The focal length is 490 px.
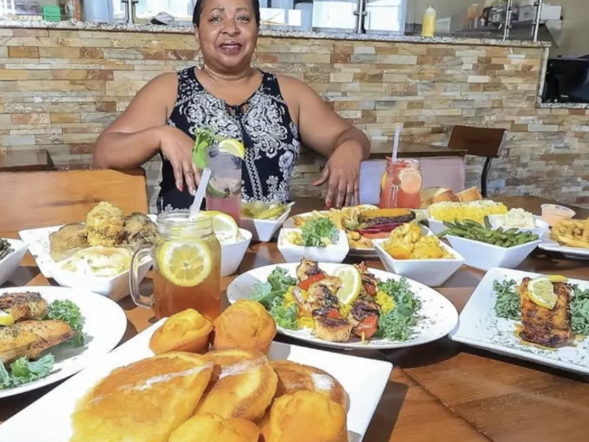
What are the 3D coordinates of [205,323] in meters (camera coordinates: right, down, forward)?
(-0.14, 0.16, 0.75)

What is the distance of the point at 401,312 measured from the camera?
3.19 feet

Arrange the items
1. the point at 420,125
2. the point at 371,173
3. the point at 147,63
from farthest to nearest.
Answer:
the point at 420,125 → the point at 147,63 → the point at 371,173

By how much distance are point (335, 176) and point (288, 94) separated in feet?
2.22

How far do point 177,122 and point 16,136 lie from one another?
1.40 metres

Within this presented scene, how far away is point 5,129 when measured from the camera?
2864 millimetres

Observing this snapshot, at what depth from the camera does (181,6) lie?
130 inches

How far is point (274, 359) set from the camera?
2.59 feet

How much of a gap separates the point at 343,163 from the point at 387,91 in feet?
6.74

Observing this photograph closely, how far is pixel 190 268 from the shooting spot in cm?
92

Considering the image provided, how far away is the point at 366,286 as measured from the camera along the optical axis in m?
1.03

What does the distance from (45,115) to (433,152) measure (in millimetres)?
2478

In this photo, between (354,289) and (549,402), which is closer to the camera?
(549,402)

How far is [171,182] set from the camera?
2.15 m

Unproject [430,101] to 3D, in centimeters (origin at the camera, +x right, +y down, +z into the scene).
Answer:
(104, -93, 400)

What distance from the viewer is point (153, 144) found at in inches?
71.1

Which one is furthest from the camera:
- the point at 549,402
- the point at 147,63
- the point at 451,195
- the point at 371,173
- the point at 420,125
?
the point at 420,125

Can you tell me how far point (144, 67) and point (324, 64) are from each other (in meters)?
1.27

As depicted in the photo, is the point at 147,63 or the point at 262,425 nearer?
the point at 262,425

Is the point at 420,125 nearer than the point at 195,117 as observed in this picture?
No

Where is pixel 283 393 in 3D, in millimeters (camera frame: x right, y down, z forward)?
(-16, 218, 638)

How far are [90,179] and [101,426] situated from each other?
1.41 meters

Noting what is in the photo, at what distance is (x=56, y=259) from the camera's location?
117 centimetres
